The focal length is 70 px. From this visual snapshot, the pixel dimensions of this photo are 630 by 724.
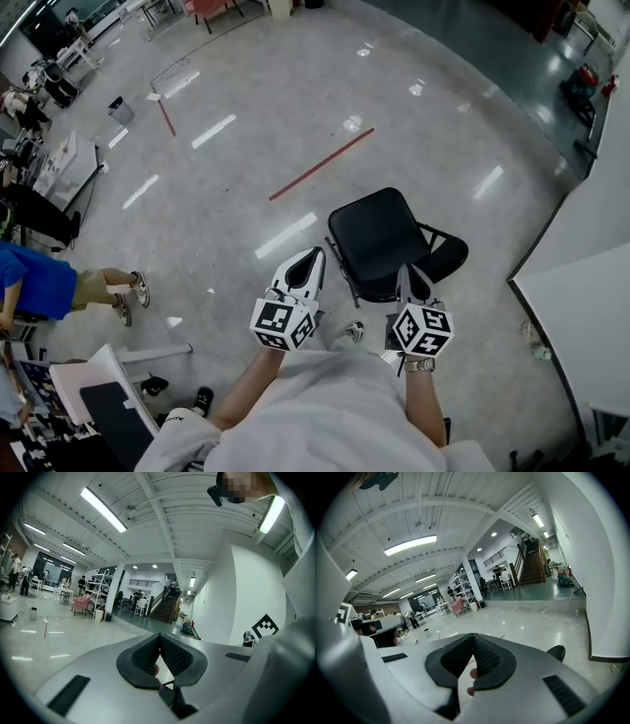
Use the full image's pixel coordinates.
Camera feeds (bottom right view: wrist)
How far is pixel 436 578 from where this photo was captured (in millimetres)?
4566

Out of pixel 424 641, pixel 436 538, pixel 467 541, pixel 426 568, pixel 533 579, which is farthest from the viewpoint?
pixel 426 568

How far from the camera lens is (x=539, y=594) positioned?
166.0 cm

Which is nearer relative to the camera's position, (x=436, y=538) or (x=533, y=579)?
(x=436, y=538)

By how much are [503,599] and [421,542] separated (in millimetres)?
2911

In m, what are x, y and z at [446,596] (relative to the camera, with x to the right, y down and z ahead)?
(-1.731, -0.128, 4.797)

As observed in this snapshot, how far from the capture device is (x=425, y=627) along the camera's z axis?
3.513 m

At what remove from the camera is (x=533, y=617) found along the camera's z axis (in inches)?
54.39

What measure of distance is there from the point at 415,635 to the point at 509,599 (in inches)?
166.74

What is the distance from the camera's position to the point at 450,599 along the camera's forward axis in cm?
490.5

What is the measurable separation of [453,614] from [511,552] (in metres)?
4.846

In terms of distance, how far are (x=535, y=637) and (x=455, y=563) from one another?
4.796 m

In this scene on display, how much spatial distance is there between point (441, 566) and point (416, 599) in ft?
9.131

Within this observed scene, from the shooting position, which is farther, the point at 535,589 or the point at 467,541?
the point at 467,541

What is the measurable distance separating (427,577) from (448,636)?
3233 millimetres

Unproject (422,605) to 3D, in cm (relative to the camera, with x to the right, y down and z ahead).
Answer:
(-341.3, 54.4, 451.8)

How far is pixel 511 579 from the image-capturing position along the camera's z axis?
12.321 ft

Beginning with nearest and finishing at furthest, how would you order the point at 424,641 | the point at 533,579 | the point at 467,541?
1. the point at 424,641
2. the point at 467,541
3. the point at 533,579

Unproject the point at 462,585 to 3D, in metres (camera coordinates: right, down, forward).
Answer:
(-0.483, -0.574, 3.427)

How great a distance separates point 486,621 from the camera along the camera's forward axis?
2161 millimetres

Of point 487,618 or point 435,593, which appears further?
point 435,593

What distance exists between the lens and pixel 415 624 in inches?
155.28

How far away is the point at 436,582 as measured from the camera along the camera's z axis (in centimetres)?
459.0
